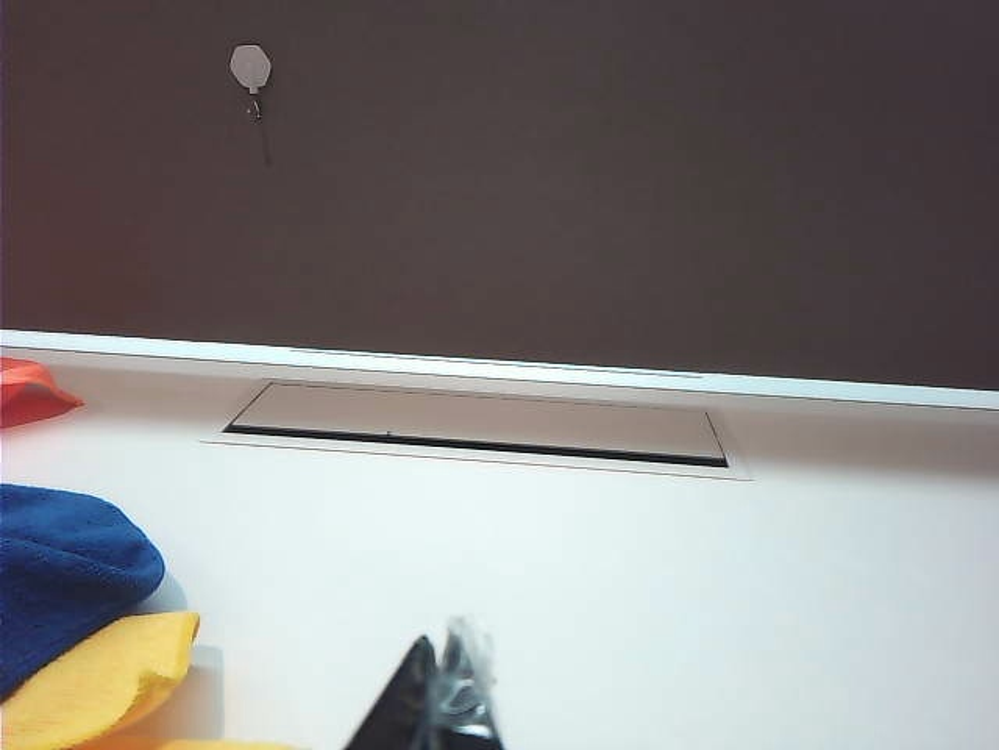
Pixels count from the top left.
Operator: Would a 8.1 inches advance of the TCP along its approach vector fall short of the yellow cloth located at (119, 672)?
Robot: no
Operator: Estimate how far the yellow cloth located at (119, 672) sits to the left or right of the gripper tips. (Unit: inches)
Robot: left 5.6 inches
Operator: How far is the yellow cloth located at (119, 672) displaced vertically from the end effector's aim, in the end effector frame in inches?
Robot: down 6.2 inches
